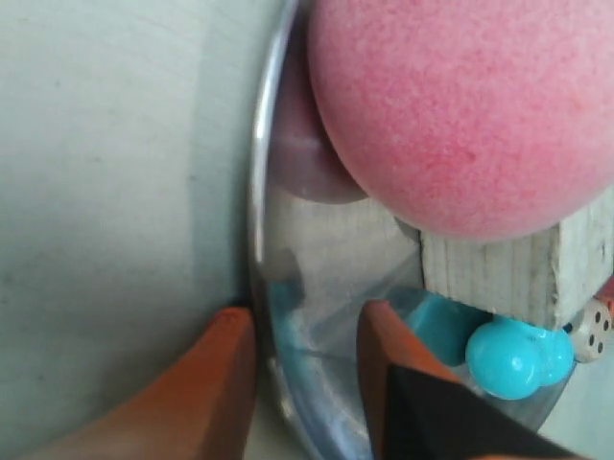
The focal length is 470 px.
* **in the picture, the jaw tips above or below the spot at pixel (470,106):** below
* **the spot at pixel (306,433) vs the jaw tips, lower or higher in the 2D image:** lower
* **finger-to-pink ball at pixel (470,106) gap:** 0.07 m
